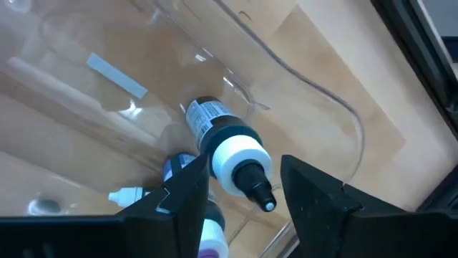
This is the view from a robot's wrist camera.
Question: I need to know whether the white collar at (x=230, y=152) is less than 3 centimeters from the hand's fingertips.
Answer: Yes

